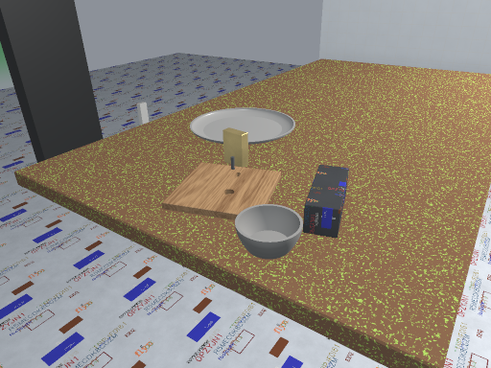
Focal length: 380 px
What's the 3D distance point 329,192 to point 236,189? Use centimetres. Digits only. 15
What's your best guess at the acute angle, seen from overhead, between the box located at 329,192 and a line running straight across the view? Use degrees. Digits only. 72
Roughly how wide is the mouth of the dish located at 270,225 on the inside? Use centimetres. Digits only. 8
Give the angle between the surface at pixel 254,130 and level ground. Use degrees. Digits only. 0
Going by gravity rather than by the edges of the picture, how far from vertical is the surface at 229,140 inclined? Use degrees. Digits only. 0
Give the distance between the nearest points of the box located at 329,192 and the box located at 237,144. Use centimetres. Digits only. 15
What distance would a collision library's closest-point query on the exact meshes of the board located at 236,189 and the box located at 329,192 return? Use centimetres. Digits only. 6
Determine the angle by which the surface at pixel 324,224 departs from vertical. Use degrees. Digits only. 0
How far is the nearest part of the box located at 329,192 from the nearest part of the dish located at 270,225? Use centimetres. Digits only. 1
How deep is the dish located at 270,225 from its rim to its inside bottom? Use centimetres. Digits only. 3
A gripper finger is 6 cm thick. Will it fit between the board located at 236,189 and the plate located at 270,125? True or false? true
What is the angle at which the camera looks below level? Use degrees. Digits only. 28
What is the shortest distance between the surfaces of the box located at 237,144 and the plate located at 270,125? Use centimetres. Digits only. 4
